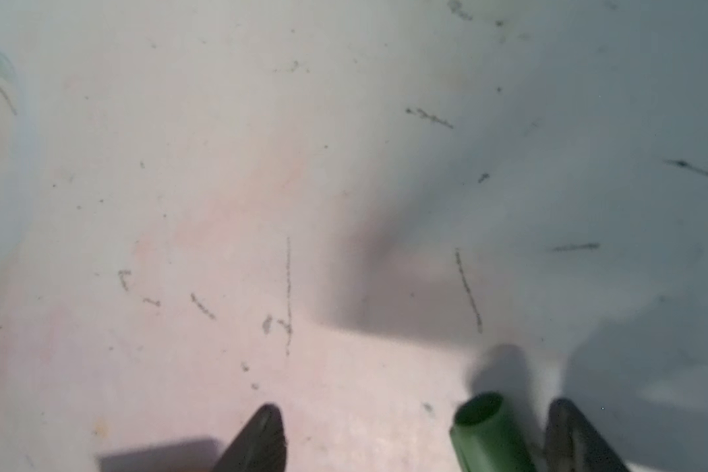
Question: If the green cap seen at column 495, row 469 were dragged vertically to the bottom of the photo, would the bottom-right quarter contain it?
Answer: Yes.

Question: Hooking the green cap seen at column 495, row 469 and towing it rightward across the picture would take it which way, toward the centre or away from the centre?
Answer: Away from the centre.

